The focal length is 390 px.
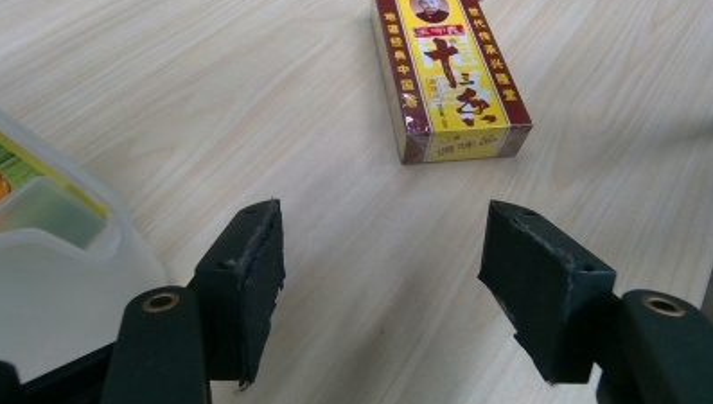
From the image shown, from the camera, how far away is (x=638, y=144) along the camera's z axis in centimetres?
20.4

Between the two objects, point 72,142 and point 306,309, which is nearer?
point 306,309

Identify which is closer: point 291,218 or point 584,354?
point 584,354

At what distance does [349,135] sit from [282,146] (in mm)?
35

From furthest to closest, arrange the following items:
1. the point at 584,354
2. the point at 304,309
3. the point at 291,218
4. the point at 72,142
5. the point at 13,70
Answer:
the point at 13,70, the point at 72,142, the point at 291,218, the point at 304,309, the point at 584,354

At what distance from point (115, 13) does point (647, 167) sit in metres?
0.33

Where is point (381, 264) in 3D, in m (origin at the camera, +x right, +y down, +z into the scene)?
(0.011, 0.027, 0.169)

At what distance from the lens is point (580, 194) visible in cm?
18.8

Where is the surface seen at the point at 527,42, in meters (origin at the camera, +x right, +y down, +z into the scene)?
(0.107, -0.100, 0.245)

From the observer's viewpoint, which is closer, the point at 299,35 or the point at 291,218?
the point at 291,218

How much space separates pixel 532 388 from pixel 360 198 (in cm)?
10.4

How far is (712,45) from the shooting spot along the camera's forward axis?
245 millimetres

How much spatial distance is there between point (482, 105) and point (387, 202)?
64 millimetres

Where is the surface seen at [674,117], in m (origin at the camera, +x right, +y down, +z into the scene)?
(0.174, -0.046, 0.214)

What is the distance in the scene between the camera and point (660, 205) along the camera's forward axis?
7.32 inches

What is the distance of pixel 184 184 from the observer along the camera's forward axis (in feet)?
0.62

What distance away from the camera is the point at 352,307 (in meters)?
0.16

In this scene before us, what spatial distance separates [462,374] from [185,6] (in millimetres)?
277

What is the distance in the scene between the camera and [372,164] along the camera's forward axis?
0.643ft

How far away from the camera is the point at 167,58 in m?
0.23

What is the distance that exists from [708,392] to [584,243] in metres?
0.14

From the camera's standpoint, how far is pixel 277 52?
9.36 inches

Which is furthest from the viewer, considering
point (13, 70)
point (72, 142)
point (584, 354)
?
point (13, 70)
